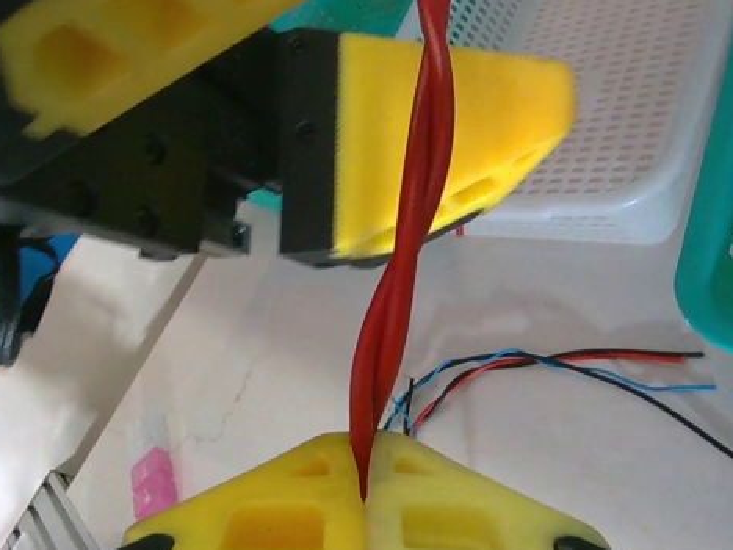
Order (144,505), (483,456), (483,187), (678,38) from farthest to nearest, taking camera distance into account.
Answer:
1. (144,505)
2. (678,38)
3. (483,456)
4. (483,187)

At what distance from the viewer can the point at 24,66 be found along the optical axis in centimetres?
6.4

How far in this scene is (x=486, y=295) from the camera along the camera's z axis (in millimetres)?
464

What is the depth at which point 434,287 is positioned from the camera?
501 millimetres

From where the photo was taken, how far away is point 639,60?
0.472 metres

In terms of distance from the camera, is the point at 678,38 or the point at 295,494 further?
the point at 678,38

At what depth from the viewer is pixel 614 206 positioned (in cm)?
30.8

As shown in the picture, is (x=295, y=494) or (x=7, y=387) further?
(x=7, y=387)

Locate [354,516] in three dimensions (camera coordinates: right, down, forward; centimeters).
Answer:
(-0.1, 2.7, 6.9)

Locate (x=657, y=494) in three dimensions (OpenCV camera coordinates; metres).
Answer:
(0.153, 0.116, 0.331)

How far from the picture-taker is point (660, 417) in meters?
0.348

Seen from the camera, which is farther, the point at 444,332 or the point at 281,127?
the point at 444,332

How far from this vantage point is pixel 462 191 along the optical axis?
14.2 centimetres

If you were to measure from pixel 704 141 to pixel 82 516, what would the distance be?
0.671 m

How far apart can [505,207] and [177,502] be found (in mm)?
415

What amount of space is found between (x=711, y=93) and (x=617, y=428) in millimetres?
189

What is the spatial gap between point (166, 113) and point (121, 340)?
708mm

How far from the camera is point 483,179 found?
141mm

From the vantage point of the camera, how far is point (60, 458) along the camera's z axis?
74.9 cm

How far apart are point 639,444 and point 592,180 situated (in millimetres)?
190

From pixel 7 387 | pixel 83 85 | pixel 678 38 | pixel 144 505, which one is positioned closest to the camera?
pixel 83 85

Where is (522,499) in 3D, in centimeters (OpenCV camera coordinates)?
(1.8, 2.6, 7.4)

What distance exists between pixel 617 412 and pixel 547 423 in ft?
0.143
